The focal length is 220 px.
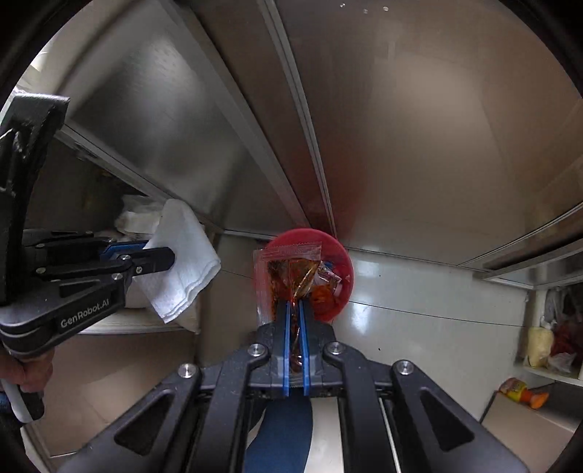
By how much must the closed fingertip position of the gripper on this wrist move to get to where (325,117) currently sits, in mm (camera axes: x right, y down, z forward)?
(25, -143, 29)

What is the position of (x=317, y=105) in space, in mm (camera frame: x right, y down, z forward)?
(19, -111, 146)

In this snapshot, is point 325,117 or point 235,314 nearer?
point 325,117

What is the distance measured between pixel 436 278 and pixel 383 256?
0.193 m

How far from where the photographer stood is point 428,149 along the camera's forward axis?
15.8 centimetres

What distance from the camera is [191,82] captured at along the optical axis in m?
0.123

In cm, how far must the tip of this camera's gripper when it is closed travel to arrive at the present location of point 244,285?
61.0

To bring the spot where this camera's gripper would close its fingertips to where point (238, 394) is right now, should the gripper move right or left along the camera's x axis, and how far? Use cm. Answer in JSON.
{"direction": "left", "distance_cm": 1.7}

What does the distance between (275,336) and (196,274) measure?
90 mm

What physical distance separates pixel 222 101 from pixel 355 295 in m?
0.611

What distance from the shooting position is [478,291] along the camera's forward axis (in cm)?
53.8

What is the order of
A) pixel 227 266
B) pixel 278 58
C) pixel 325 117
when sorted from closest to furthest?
pixel 278 58 < pixel 325 117 < pixel 227 266

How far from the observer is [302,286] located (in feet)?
0.397

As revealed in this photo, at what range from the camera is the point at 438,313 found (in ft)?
1.846

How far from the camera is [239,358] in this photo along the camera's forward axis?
0.234ft

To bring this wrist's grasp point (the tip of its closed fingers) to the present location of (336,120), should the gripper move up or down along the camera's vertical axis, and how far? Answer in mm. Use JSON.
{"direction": "up", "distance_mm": 142}

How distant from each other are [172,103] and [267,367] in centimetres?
21.4

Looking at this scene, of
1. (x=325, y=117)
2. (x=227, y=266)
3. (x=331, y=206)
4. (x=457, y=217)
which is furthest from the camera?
(x=227, y=266)

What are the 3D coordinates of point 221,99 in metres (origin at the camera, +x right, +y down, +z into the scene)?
(-0.058, -0.120, 0.143)

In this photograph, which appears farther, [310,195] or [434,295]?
[434,295]

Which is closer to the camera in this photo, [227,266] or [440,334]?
[440,334]

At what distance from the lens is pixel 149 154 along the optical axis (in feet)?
0.818

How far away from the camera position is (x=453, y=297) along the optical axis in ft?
1.839

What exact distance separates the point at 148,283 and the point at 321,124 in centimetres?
19.0

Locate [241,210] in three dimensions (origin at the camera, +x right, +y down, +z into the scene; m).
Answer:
(-0.111, -0.080, 0.459)

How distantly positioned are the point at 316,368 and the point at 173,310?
12.0cm

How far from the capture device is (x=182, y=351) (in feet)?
1.933
